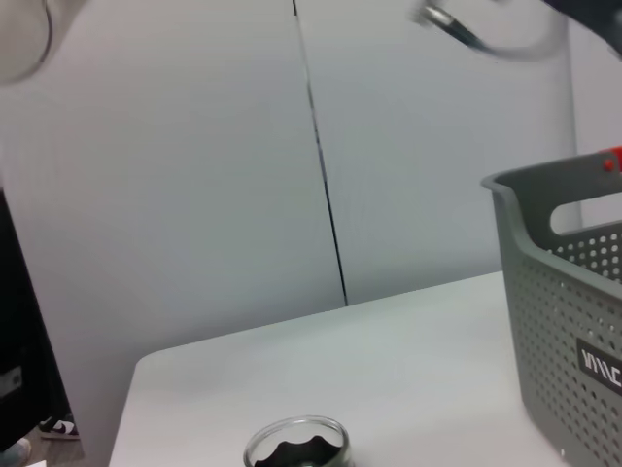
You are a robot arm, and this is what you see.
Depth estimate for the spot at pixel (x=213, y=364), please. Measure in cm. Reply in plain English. Approximately 68.7 cm.
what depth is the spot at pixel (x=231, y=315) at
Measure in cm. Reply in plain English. 80.7 cm or so.
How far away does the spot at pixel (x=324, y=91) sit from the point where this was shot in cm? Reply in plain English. I'd estimate 77.1 cm.
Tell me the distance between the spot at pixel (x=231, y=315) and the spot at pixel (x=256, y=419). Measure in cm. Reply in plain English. Close to 26.9 cm.
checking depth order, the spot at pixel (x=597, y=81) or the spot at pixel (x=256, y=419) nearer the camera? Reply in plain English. The spot at pixel (x=256, y=419), by the look of it.
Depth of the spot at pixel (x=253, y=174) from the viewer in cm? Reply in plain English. Maybe 77.6 cm.
